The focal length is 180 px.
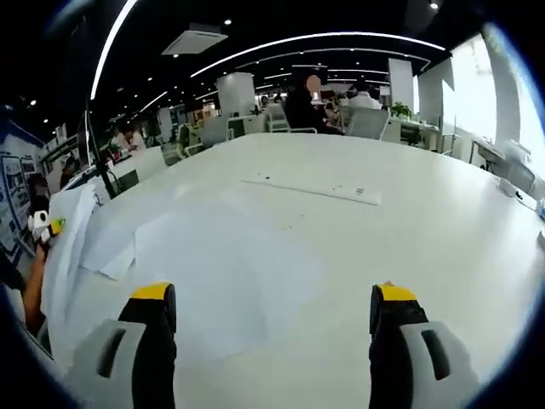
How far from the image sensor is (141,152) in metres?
1.584

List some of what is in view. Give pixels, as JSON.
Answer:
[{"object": "sheaf", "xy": [63, 256]}, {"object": "bench", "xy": [443, 231]}]

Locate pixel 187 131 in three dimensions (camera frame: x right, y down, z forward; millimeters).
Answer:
(-1218, -1078, 2202)

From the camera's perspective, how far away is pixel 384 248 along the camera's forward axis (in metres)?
0.186

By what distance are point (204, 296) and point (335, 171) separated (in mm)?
367

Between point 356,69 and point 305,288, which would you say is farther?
point 356,69

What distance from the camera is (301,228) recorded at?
241 mm

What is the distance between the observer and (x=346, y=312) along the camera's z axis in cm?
13.1

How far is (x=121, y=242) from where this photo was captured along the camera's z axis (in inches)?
9.65

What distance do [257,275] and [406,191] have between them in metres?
0.326

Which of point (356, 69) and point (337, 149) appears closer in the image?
point (337, 149)

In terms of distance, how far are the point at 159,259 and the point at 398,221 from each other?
35.1cm

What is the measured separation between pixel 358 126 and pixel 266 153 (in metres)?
0.747

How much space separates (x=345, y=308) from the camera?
0.134 meters

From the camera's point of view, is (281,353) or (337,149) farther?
(337,149)

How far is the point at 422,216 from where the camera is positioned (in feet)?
0.723

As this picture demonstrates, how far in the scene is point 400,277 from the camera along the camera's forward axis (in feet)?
0.479

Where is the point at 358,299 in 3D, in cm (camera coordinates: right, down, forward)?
(8.1, 8.7, 13.9)
